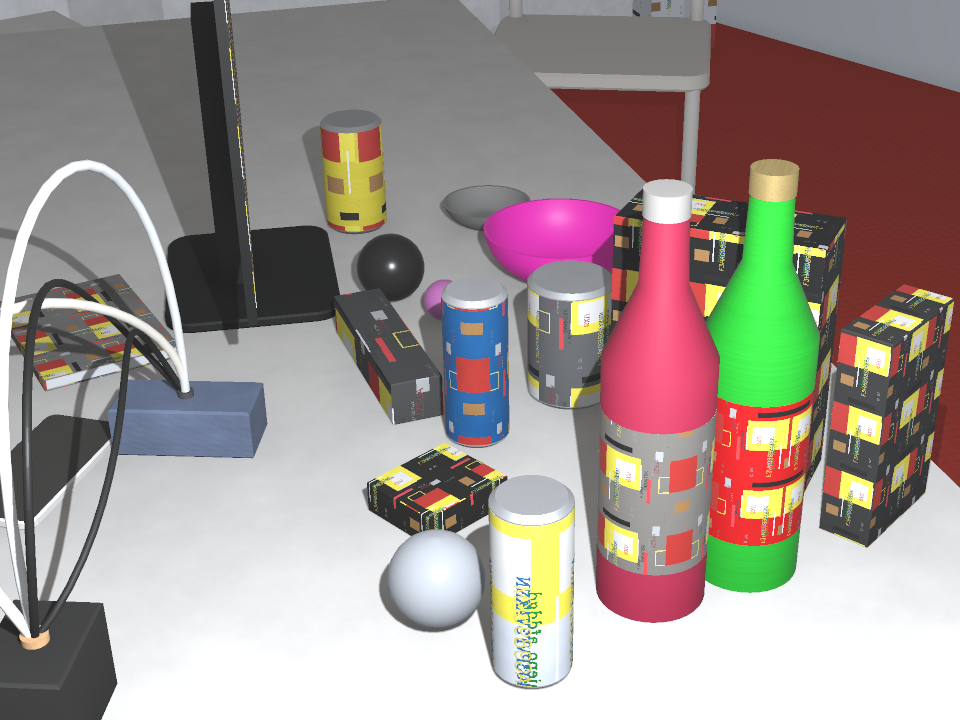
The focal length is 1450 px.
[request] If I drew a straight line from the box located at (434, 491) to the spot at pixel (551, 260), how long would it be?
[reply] 37.7 centimeters.
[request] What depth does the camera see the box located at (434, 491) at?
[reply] 108.7 centimeters.
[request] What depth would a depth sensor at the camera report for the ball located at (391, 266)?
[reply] 139.2 centimeters.
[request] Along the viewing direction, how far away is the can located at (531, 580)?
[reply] 88.6 centimeters.
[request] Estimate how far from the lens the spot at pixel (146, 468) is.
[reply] 117.3 centimeters.
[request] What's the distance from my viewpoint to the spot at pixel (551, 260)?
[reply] 139.3 centimeters.
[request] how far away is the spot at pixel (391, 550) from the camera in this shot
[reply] 106.7 centimeters.
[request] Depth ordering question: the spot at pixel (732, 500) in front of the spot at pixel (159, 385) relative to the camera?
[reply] Yes.
